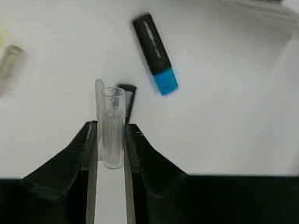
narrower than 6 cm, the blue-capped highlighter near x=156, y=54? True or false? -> True
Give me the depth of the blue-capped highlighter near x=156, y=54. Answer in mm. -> Roughly 361 mm
